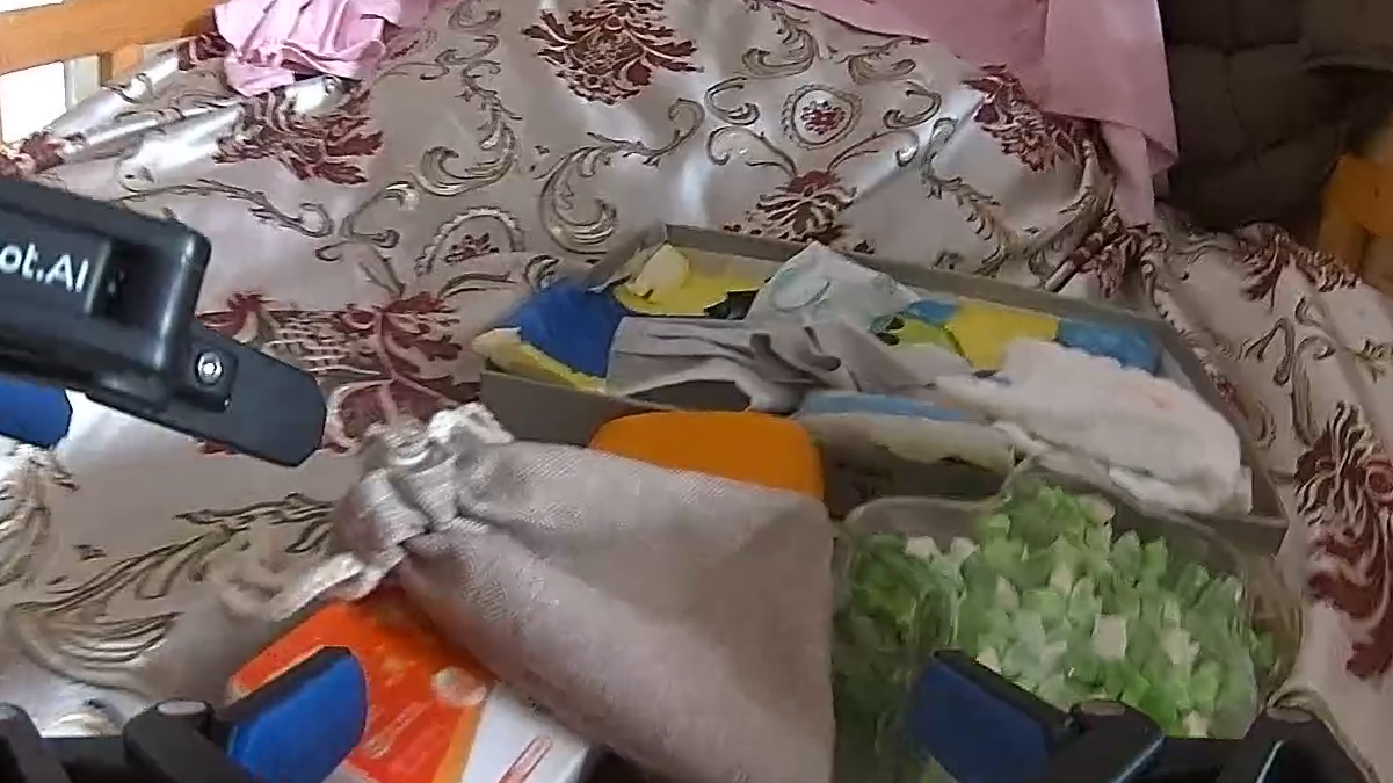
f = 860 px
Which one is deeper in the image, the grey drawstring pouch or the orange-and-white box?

The grey drawstring pouch

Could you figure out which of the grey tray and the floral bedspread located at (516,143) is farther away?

The floral bedspread

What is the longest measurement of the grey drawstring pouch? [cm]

~13.2 centimetres

